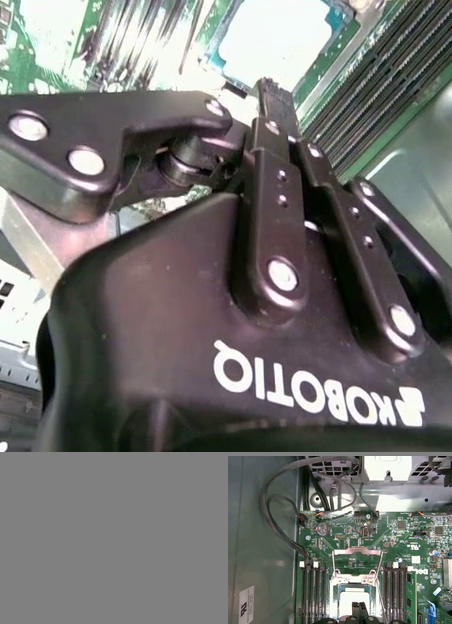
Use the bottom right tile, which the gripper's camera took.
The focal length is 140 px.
Q: State how much farther from the camera point column 441, row 569 is than the cpu cover seen at column 357, row 550.
A: About 4.6 centimeters
Q: State how much farther from the camera point column 405, row 575 is than point column 284, row 507.
A: About 3.0 centimeters
Q: State how much farther from the camera point column 386, row 494 is than the seated cpu seen at column 347, row 599.
A: About 3.2 centimeters
Q: How much distance separates the camera from point column 288, row 593?
A: About 19.7 centimeters
Q: What depth would a depth sensor at the camera report for point column 343, row 562?
A: About 21.7 centimeters
Q: How far from the camera would you say point column 301, row 575 is?
A: About 21.8 centimeters
